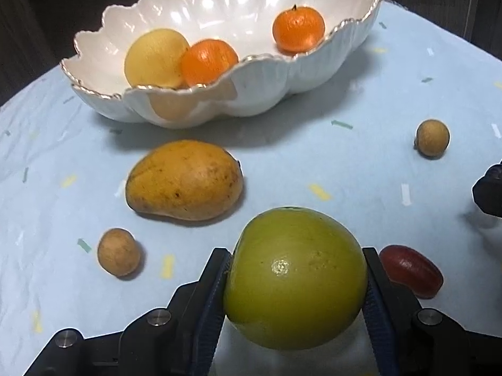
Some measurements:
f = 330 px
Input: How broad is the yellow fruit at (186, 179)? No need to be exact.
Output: 0.04 m.
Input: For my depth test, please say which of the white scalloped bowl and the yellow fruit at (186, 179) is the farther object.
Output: The white scalloped bowl.
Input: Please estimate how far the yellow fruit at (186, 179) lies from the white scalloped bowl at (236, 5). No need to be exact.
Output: 0.27 m.
